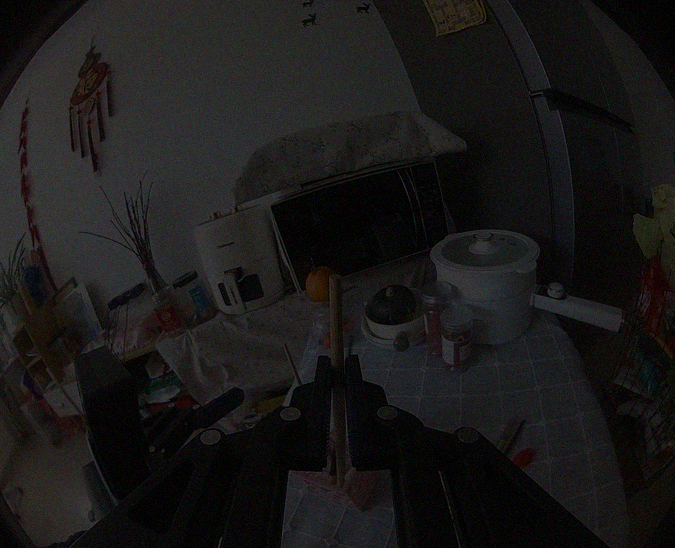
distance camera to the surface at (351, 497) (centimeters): 24.1
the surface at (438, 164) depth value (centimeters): 85.1
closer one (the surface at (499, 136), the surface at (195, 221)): surface at (499, 136)
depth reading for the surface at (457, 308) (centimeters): 42.5
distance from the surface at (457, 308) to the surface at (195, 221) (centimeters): 92.6
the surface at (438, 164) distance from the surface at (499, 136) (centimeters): 36.5
